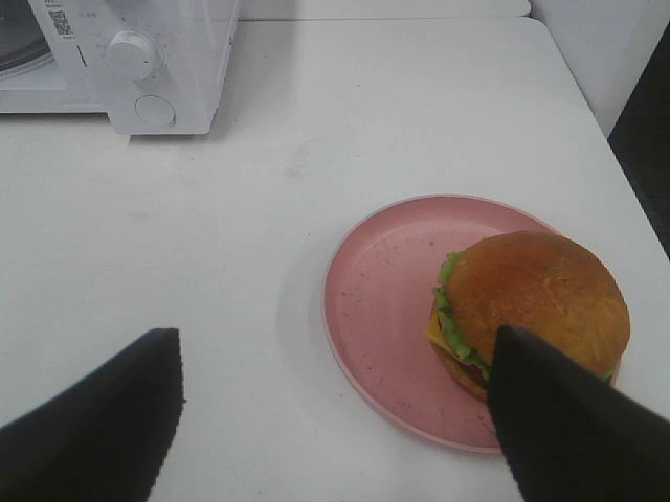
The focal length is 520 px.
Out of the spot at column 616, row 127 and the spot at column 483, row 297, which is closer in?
the spot at column 483, row 297
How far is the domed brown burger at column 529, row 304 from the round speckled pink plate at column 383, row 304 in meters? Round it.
~0.12 meters
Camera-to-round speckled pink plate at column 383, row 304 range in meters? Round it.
~0.40 meters
